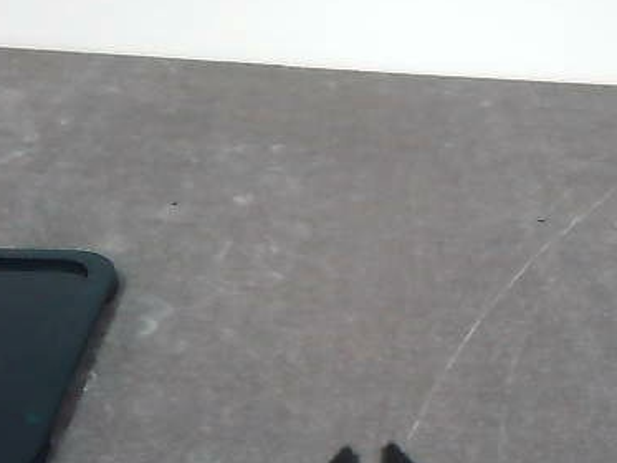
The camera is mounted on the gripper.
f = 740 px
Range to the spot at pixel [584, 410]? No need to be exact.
That's 0.30 meters.
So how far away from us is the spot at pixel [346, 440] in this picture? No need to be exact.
0.29 meters from the camera.
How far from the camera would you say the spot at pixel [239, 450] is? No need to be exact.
I'd say 0.28 meters.
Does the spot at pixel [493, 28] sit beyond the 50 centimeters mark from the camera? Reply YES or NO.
YES
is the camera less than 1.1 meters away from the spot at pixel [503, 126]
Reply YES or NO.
YES
